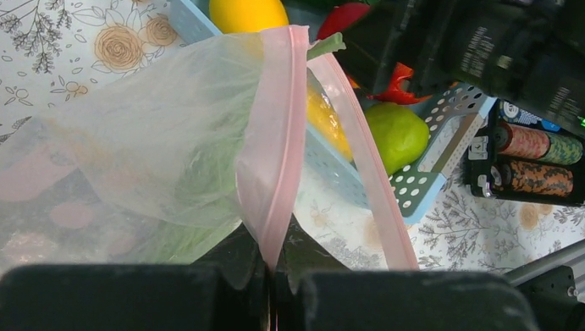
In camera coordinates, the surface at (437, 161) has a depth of 36cm.
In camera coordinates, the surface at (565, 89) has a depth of 21cm.
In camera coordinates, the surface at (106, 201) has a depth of 30cm.
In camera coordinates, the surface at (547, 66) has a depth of 21cm.
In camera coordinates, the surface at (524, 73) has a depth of 22cm.
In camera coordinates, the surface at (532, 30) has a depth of 21cm.
